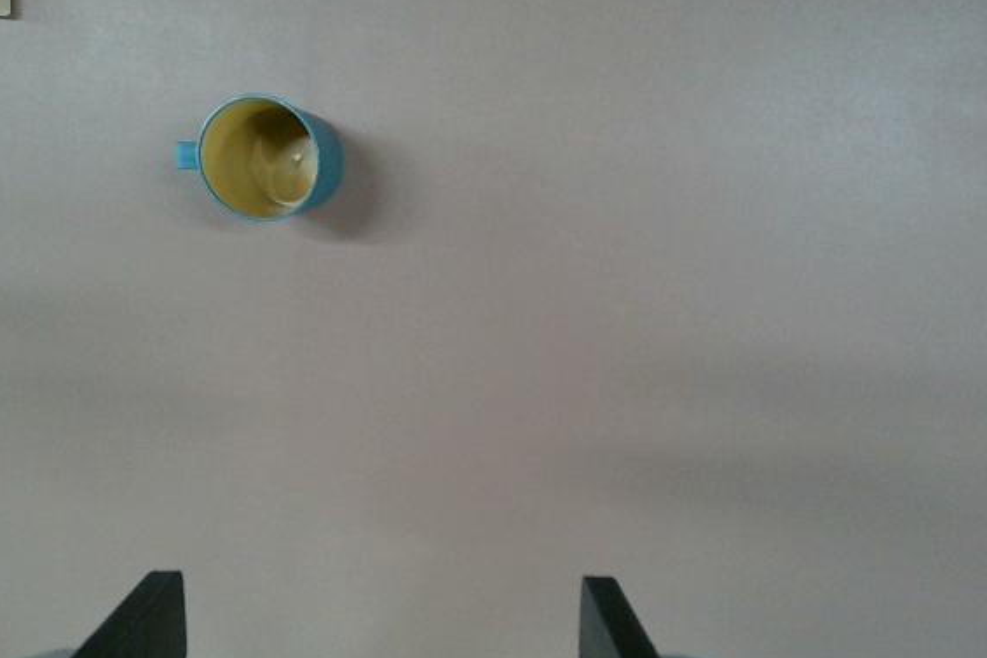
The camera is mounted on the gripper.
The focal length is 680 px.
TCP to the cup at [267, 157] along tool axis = 15.5 in
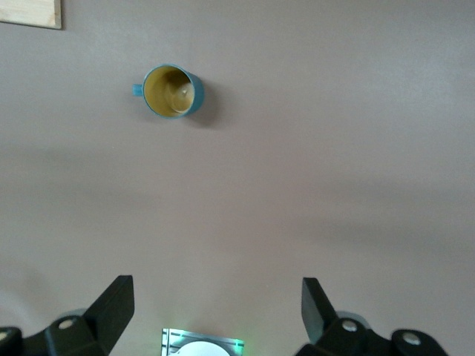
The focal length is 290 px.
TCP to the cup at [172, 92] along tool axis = 15.4 in
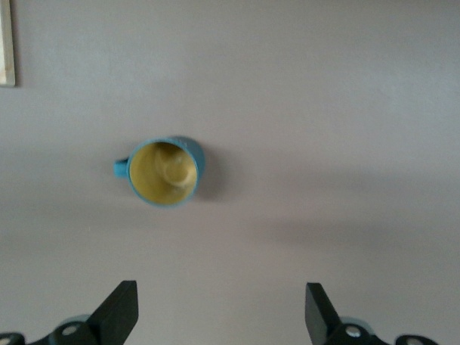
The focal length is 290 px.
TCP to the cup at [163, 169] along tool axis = 10.9 in
